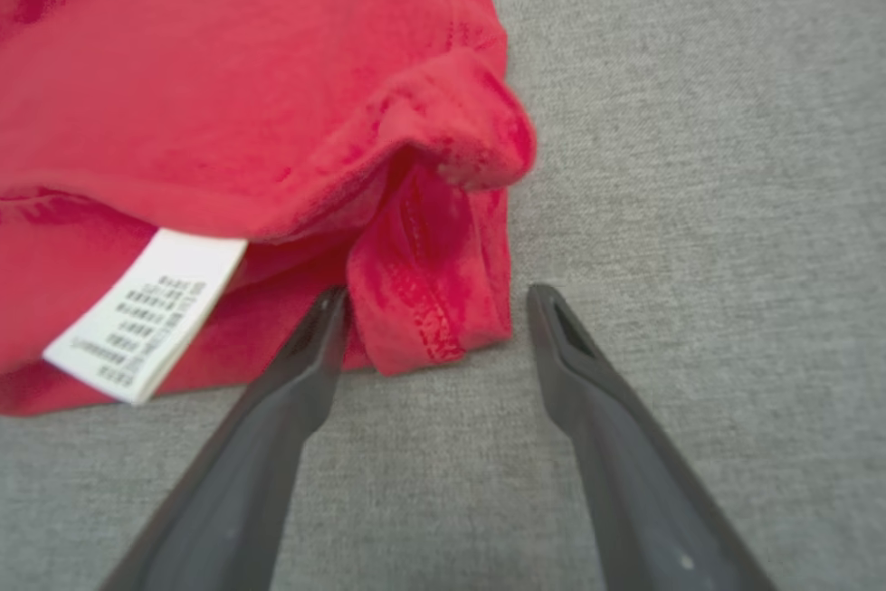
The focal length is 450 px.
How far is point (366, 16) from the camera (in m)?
0.145
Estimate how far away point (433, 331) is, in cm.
9.5
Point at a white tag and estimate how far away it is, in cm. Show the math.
Position in the image: (120, 347)
Edges: (89, 385), (200, 236)
Span in pixels = √((200 - 89)² + (385 - 236)²) = 186 px
Real span ≈ 3.2 cm
Depth = focal length · real span / span in pixels = 450 · 3.2 / 186 = 7.7 cm
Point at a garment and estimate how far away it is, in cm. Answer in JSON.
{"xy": [214, 87], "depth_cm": 15.5}
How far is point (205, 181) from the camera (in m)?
0.135
